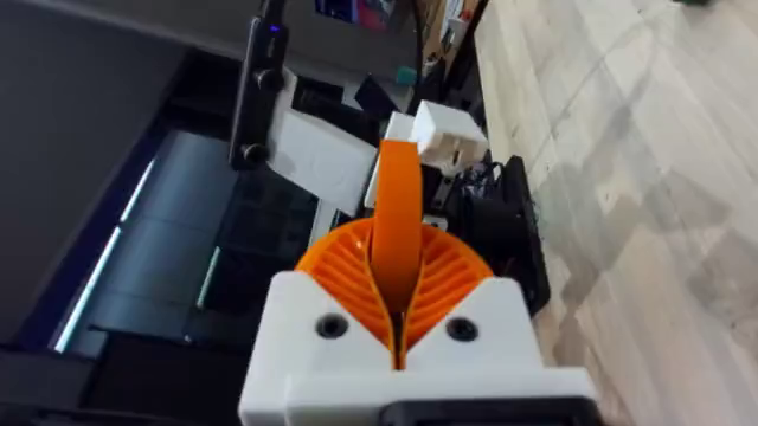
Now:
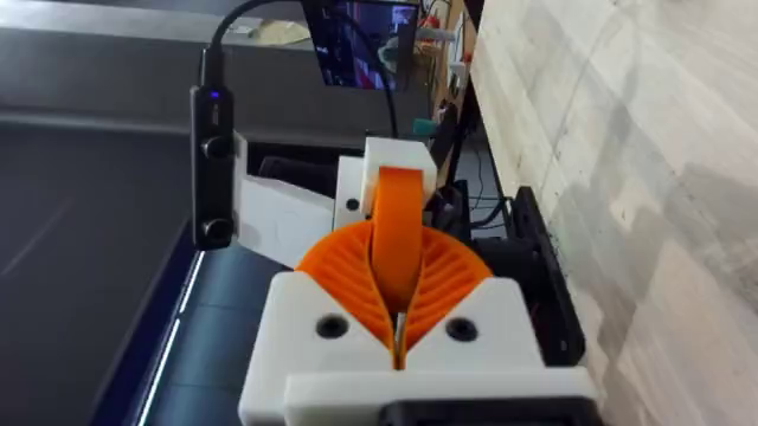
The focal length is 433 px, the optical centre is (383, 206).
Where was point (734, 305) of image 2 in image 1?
[683, 278]
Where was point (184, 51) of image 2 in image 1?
out of view
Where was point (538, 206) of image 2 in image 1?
[526, 176]
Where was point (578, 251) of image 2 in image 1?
[558, 221]
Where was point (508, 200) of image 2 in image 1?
[498, 166]
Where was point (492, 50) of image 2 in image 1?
[504, 20]
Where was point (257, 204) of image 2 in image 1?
[297, 137]
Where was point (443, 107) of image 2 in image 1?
[432, 59]
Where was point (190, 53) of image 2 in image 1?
out of view
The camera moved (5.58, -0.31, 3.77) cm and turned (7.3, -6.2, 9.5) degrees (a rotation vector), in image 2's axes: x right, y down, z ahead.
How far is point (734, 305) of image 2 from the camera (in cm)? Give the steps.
In image 1: (683, 278)
Lens distortion: small
With the camera's turn undone = (683, 278) rotated by (-7.3, 6.2, -9.5) degrees = (781, 284)
Parallax in x = 781 - 734 = 47 px
Pixels from centre = 781 - 383 = 398 px
Depth = (focal length · move right - pixels from centre · move ahead) / parallax = (433 · 5.58 - 398 · 3.77) / 47 = (2416.14 - 1500.46) / 47 = 915.68 / 47 = 19.5 cm
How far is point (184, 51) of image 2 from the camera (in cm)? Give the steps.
In image 1: out of view, so can't triangulate
Depth ≈ 285.2 cm
